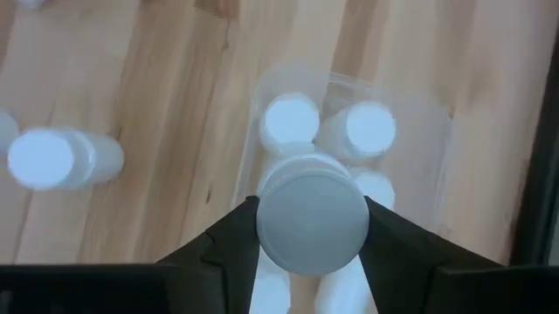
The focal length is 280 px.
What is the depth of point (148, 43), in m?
0.24
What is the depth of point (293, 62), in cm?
25.6
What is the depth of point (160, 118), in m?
0.24
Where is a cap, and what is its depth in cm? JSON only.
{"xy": [313, 212], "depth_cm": 8.9}
